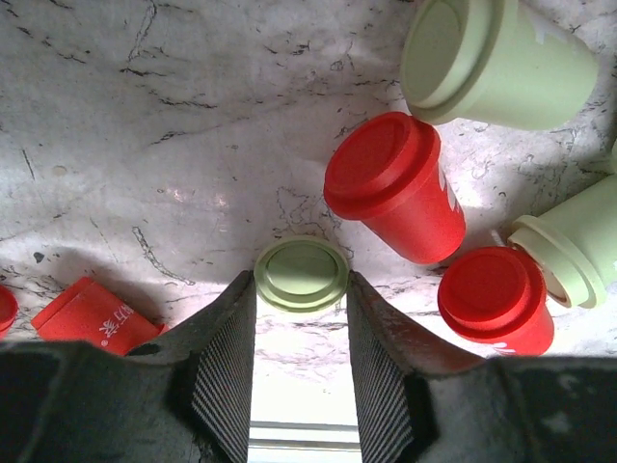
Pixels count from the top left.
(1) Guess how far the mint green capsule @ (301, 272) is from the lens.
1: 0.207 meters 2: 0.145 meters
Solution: 2
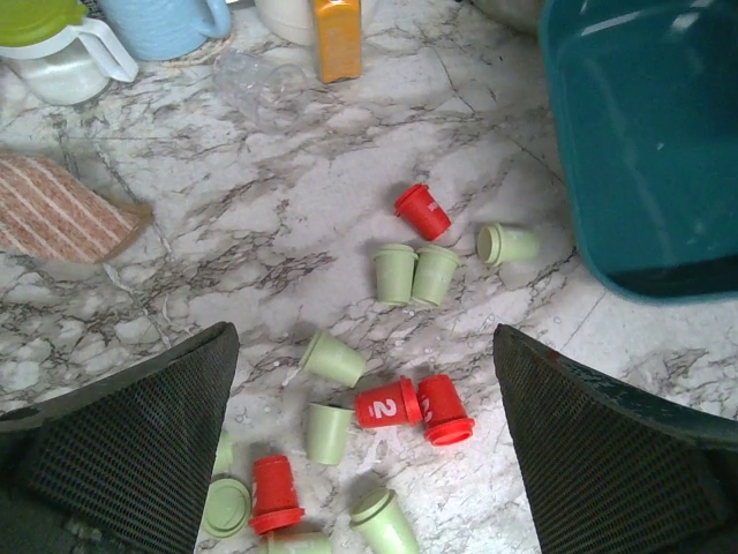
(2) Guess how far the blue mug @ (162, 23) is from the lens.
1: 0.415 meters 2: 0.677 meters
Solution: 1
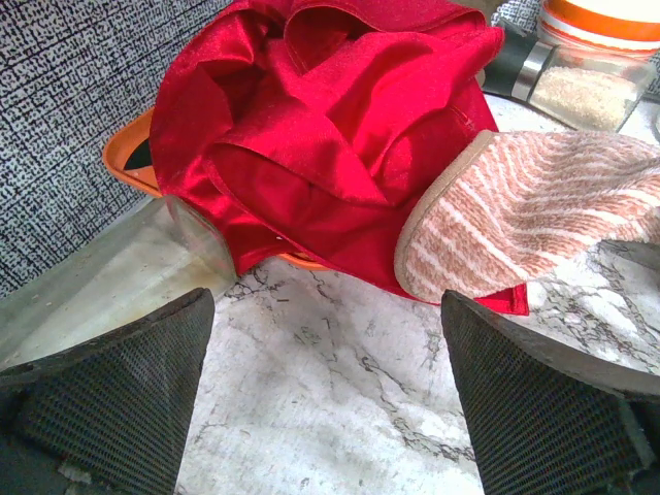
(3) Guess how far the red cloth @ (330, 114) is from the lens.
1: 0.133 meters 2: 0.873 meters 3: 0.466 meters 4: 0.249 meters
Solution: 4
